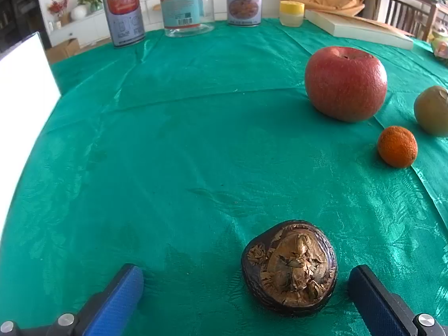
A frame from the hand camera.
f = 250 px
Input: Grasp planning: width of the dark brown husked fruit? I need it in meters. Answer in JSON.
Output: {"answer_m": 0.039}
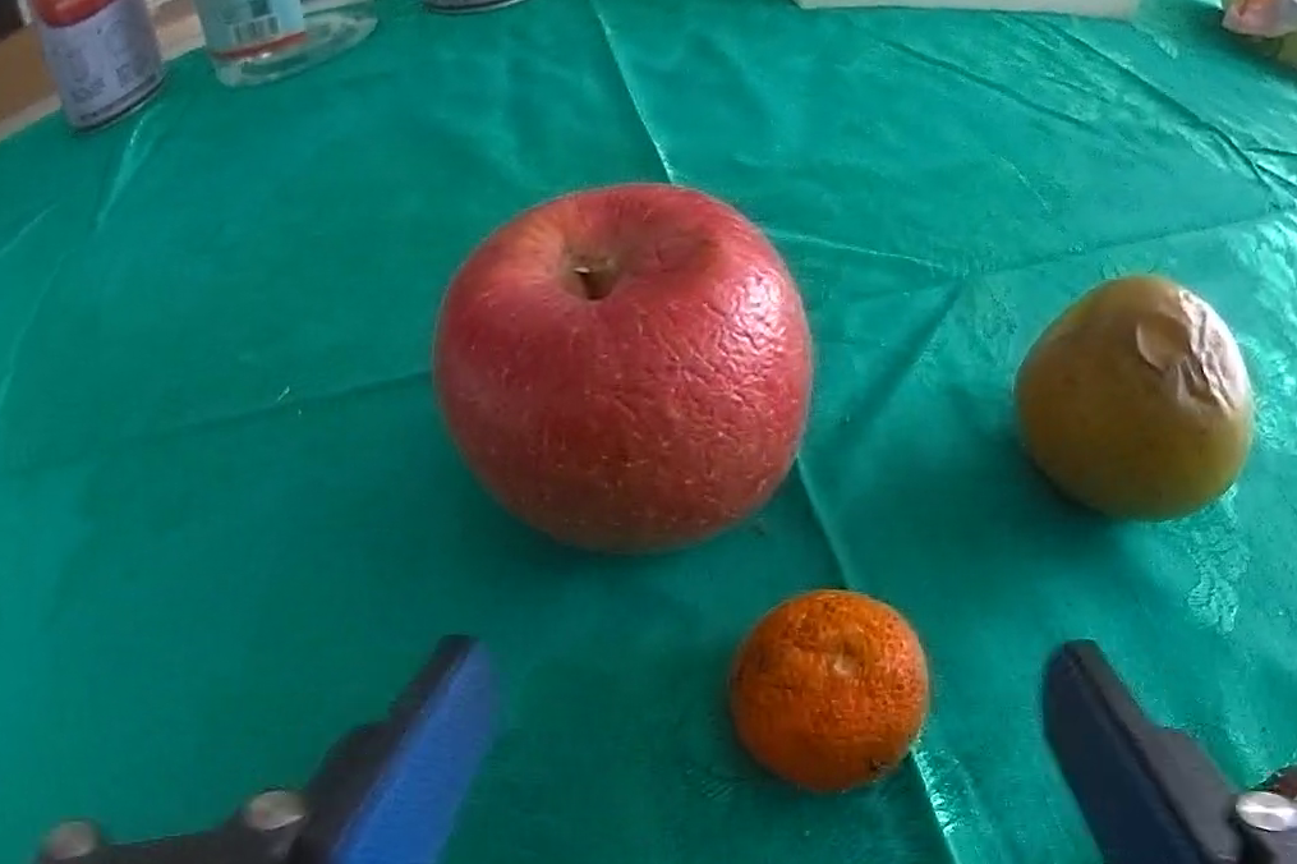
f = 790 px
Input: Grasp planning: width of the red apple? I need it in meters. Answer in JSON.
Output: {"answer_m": 0.060}
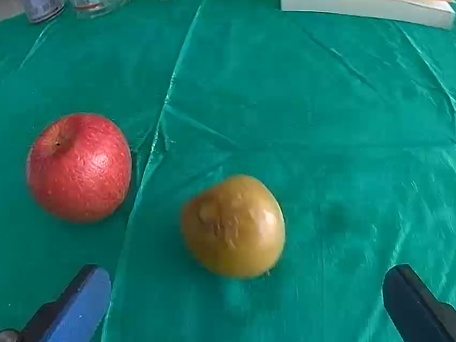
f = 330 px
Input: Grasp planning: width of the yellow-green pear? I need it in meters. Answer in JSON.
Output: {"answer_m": 0.049}
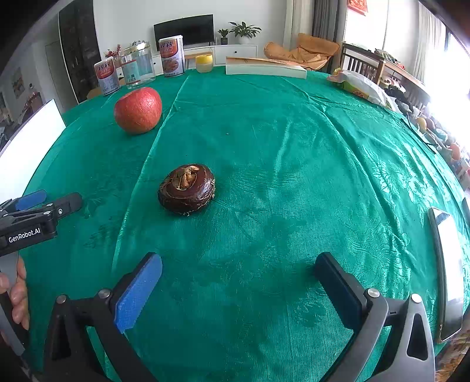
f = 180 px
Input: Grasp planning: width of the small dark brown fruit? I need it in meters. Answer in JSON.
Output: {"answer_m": 0.045}
